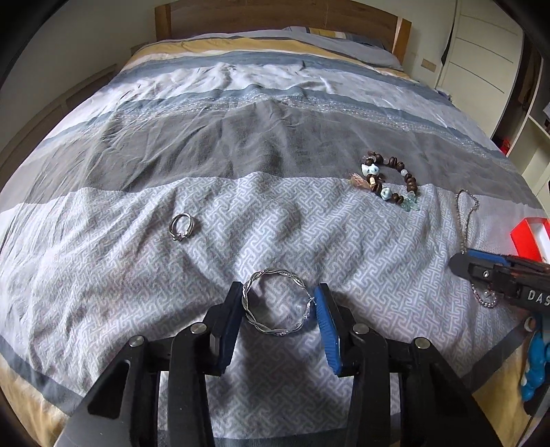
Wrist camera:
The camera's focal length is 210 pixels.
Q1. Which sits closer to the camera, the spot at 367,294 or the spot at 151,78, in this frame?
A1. The spot at 367,294.

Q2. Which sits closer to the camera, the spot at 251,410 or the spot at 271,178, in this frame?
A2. The spot at 251,410.

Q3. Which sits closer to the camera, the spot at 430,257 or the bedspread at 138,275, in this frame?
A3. The bedspread at 138,275.

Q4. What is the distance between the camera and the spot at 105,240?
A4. About 11.7 cm.

